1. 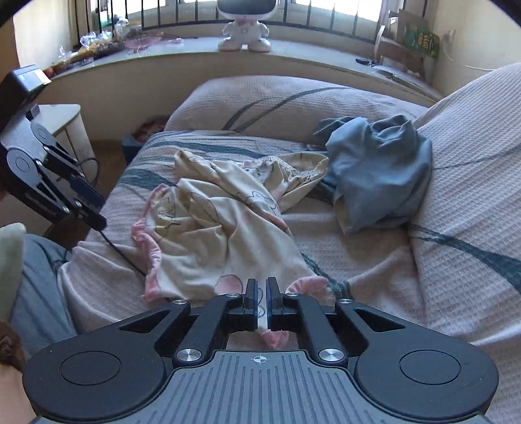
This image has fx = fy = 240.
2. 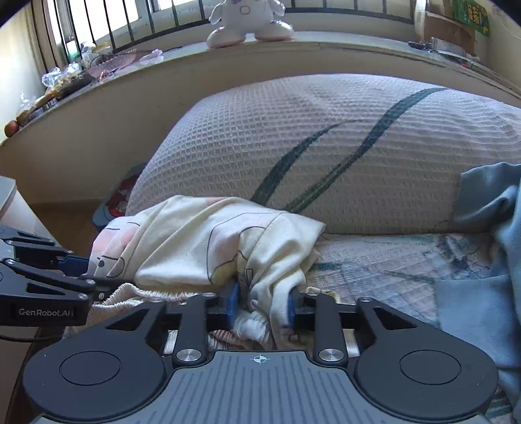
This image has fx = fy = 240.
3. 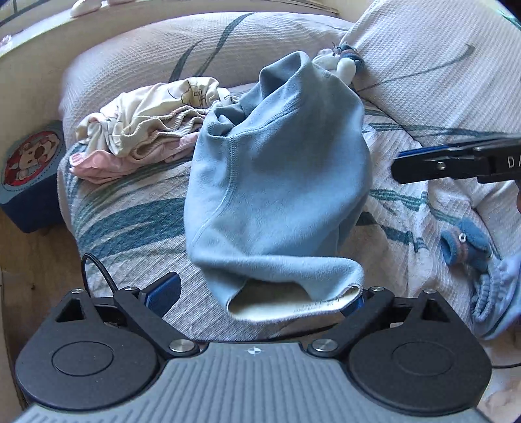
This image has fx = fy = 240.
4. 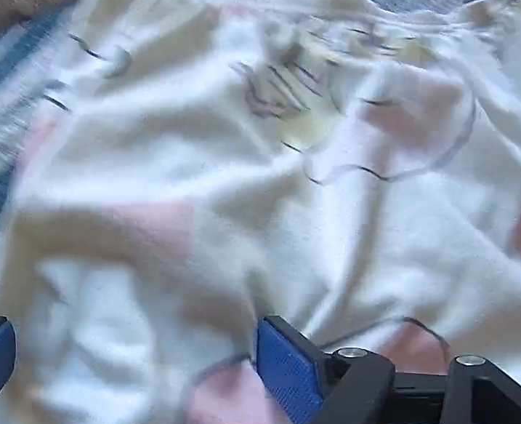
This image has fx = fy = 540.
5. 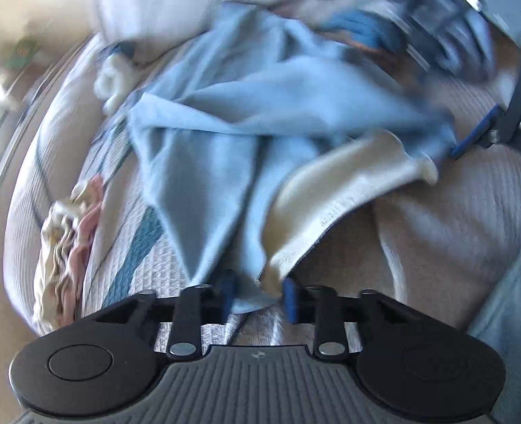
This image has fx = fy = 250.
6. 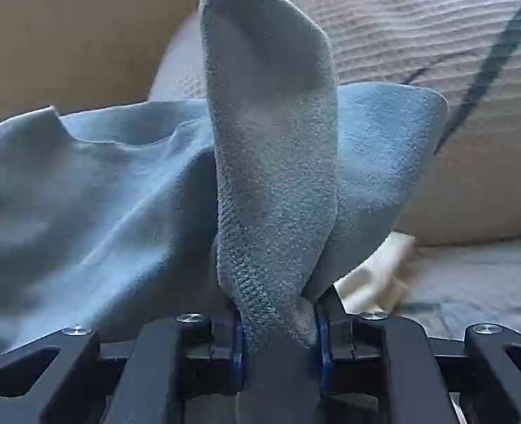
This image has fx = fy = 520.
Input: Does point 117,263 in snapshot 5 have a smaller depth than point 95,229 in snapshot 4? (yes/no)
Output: no
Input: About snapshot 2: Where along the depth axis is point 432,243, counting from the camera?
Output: 18.1 cm
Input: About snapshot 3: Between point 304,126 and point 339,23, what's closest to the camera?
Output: point 304,126
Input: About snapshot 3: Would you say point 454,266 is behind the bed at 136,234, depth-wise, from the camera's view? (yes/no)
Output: yes
